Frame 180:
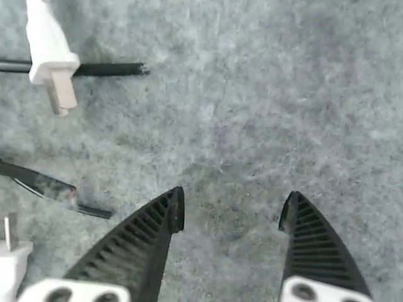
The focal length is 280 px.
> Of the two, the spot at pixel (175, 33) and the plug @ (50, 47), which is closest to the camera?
plug @ (50, 47)
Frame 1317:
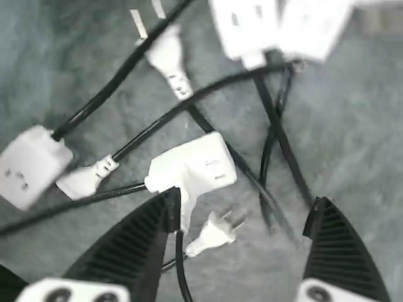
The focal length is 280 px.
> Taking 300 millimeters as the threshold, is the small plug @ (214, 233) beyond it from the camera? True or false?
false
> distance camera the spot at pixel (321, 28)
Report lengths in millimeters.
141
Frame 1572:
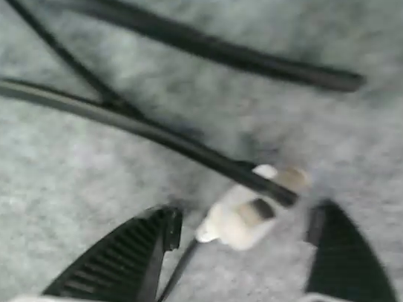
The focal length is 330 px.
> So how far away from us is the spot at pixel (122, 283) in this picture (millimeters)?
86
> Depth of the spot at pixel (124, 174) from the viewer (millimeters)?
114
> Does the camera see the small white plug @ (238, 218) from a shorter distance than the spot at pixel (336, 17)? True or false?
false
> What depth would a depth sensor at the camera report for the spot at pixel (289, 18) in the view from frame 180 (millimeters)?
151
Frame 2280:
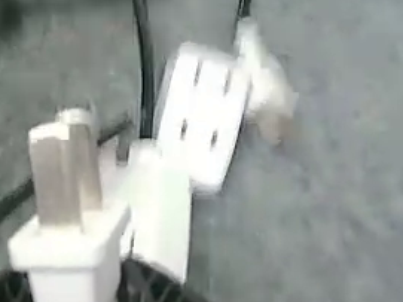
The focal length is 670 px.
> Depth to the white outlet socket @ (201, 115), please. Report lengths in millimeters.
251
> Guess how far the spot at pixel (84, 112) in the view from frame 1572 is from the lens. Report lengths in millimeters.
90
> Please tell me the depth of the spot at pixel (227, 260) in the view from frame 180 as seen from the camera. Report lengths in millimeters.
150
